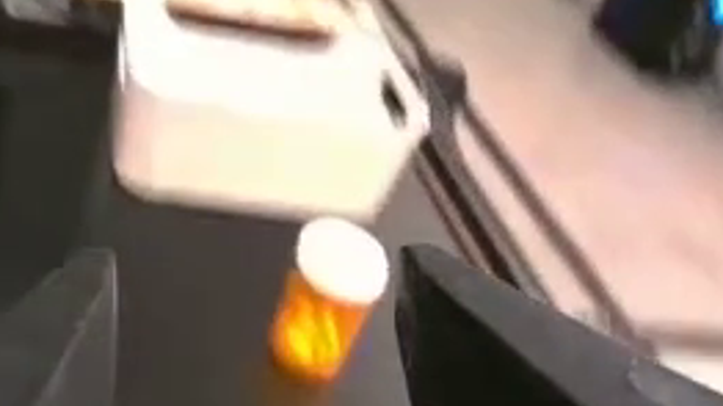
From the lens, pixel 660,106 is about 350.8 centimetres away.
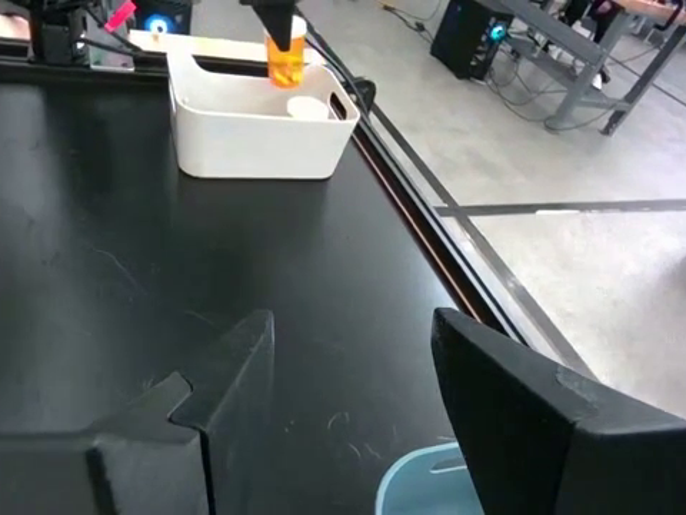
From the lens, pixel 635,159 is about 320.2 centimetres away.
